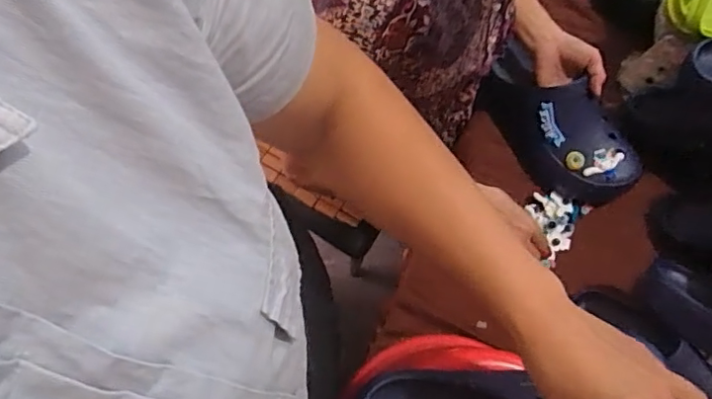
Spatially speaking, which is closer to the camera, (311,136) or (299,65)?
(299,65)

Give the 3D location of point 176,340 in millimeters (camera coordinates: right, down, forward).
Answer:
(-66, 52, 205)

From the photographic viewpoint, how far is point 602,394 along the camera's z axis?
35.7 centimetres

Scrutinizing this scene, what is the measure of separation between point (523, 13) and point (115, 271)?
70.8 cm

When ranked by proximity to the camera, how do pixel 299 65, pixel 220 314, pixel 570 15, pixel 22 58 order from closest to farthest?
pixel 22 58
pixel 220 314
pixel 299 65
pixel 570 15

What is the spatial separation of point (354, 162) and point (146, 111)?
192 millimetres

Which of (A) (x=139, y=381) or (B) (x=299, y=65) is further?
(B) (x=299, y=65)

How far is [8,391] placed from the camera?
0.162m

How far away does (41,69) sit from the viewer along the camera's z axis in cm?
16.3

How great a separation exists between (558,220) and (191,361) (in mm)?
699

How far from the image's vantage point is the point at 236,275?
232 mm

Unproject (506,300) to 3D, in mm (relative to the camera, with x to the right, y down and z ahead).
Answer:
(100, 67, 368)

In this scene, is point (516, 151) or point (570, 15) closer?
point (516, 151)

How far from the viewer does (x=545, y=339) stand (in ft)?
1.198

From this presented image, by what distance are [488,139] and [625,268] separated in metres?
0.290

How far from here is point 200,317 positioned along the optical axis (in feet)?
0.700

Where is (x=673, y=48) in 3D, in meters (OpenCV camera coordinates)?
(0.463, -0.220, 0.811)

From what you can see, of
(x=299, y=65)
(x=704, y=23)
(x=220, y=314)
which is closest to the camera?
(x=220, y=314)

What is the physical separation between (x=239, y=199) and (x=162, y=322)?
0.193 ft

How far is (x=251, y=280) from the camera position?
23.9 cm

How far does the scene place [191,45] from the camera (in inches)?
7.89

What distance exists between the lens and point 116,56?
180 mm

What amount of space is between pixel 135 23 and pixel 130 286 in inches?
3.52
